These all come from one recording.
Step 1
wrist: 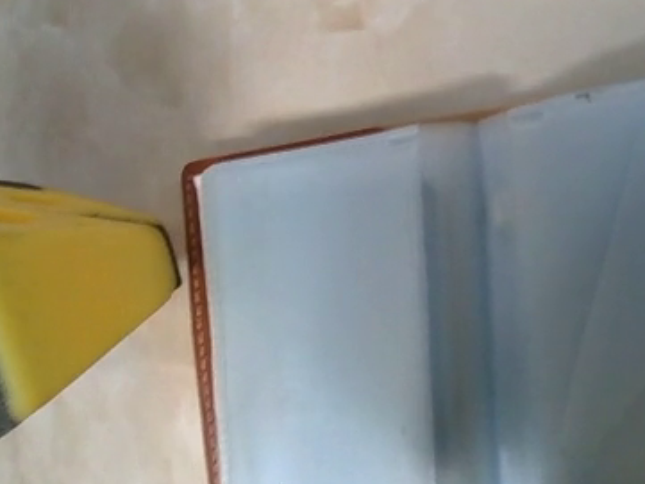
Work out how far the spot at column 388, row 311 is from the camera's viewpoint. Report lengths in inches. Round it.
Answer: approximately 4 inches
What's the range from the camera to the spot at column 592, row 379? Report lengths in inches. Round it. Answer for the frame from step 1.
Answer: approximately 3 inches
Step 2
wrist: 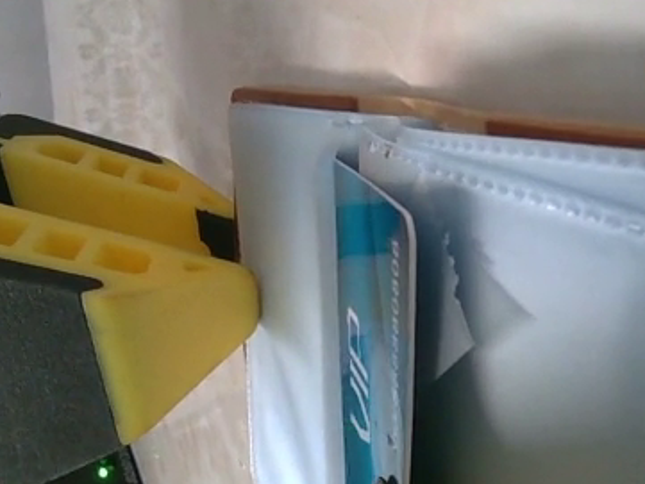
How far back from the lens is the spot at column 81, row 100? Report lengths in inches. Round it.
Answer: approximately 17 inches
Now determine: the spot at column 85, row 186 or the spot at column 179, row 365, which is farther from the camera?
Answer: the spot at column 85, row 186
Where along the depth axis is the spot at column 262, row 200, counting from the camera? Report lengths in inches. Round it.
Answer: approximately 6 inches
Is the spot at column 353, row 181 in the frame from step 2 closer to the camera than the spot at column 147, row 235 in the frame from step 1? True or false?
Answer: true
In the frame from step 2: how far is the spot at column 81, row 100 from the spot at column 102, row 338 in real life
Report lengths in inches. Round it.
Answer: approximately 13 inches
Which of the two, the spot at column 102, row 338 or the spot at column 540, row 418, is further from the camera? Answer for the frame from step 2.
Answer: the spot at column 102, row 338
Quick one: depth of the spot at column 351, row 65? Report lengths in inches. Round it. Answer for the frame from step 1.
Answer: approximately 5 inches
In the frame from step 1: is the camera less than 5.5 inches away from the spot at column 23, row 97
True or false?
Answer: false
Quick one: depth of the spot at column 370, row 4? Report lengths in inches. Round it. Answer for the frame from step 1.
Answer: approximately 5 inches
